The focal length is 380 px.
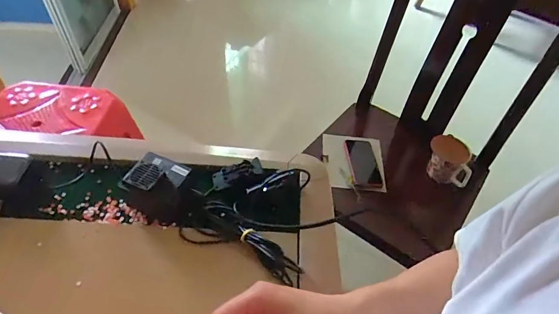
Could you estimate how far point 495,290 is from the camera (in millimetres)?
279

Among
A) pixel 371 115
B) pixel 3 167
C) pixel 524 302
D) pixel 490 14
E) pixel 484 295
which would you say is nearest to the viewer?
pixel 524 302

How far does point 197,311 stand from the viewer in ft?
1.384

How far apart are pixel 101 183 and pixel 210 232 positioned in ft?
0.634

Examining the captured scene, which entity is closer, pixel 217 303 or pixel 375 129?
pixel 217 303

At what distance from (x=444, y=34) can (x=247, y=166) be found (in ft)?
2.418

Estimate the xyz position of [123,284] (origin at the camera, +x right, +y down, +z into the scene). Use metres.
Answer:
(-0.186, 0.152, 0.452)

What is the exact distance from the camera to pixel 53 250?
1.593 feet

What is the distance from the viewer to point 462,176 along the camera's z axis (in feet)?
3.224

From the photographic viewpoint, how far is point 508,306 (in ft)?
0.869

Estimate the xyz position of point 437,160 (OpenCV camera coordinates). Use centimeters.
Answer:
(40.7, 0.9, 98.0)

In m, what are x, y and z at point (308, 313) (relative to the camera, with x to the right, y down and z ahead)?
(0.023, 0.125, 0.303)

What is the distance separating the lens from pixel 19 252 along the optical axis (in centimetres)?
48.1

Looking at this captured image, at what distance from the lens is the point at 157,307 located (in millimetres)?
431

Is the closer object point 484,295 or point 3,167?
point 484,295

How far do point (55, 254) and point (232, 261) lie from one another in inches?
8.91

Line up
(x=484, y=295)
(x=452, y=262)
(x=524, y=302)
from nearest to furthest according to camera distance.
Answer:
(x=524, y=302) < (x=484, y=295) < (x=452, y=262)

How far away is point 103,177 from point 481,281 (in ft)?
1.673

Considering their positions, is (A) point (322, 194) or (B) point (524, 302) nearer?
(B) point (524, 302)

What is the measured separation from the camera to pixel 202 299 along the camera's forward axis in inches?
16.93

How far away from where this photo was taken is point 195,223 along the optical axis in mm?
516

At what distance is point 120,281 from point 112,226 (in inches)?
3.47

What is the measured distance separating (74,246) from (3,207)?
0.415ft
